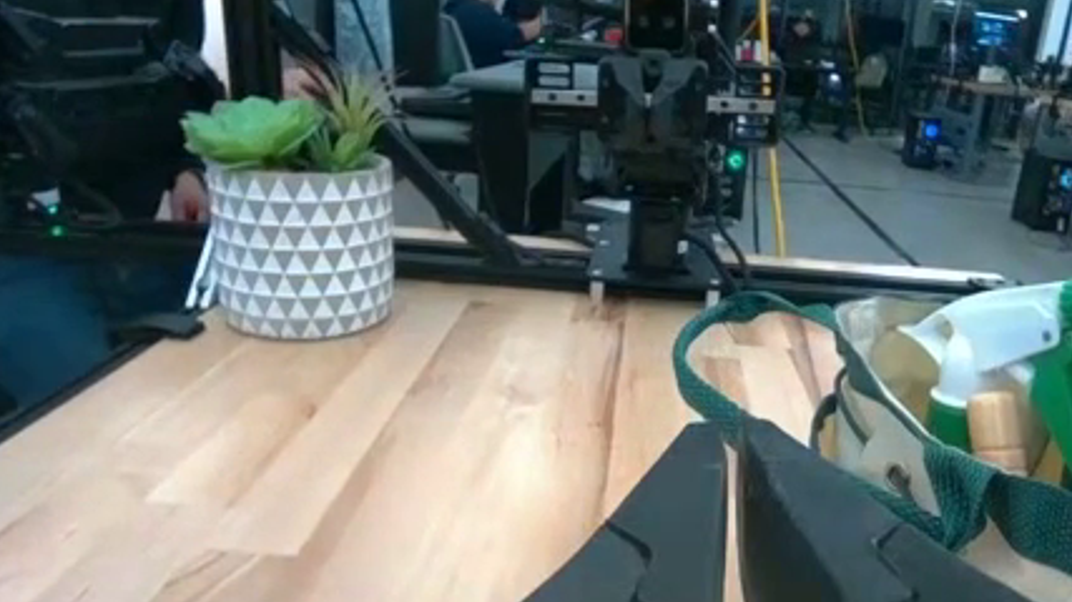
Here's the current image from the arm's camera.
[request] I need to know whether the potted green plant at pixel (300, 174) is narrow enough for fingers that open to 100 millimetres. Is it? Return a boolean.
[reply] False
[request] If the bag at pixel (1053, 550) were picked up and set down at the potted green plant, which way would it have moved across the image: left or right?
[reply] left
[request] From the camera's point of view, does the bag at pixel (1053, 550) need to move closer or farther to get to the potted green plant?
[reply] farther
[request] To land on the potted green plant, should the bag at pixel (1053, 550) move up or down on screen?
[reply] up
